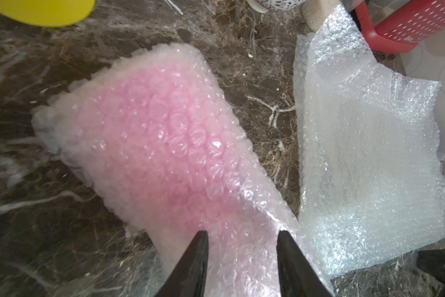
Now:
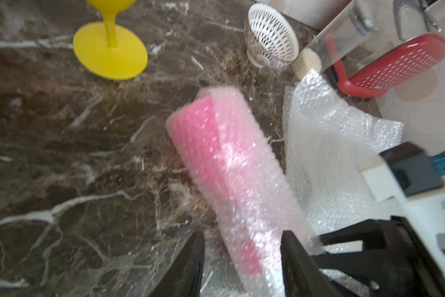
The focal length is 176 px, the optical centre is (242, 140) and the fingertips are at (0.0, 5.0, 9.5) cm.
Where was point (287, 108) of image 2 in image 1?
[299, 66]
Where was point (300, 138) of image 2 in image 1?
[315, 107]
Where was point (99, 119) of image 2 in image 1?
[21, 89]
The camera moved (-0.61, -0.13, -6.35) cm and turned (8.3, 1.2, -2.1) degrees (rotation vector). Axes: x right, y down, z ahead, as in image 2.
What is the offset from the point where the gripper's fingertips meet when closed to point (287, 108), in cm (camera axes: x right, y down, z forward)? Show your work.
Match in image 1: (299, 66)
Lens distortion: small, but non-square pixels can throw off triangulation
Estimated depth ≈ 30.7 cm
Right of the camera ≈ 7.9 cm
Down from the camera ≈ -5.3 cm
Offset = (right, down, depth) - fingertips = (7.9, -5.3, 30.7) - (0.0, 5.0, 9.5) = (7.9, -10.3, 21.2) cm
Between the fingers? no
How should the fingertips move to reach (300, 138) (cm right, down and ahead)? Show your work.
Match in image 1: (315, 107)
Lens distortion: small
Without the rotation = (315, 107) rotated by (-8.3, -1.2, 2.1) degrees = (310, 136)
Disparity in x = 310 - 300 = 10 px
Pixels from centre = 310 - 242 = 68 px
Depth = (focal length × move right - pixels from centre × move ahead) / disparity = (176 × (-0.61) - 68 × (-6.35)) / 10 = (-107.36 - (-431.8)) / 10 = 324.44 / 10 = 32.4 cm
Right of the camera = (x - centre x) × depth / focal length = (300 - 242) × 32.4 / 176 = 10.7 cm
Down from the camera = (y - centre y) × depth / focal length = (138 - 140) × 32.4 / 176 = -0.4 cm
Offset = (right, down, depth) - fingertips = (10.7, -0.4, 32.4) - (0.0, 5.0, 9.5) = (10.7, -5.4, 22.9) cm
Between the fingers? no
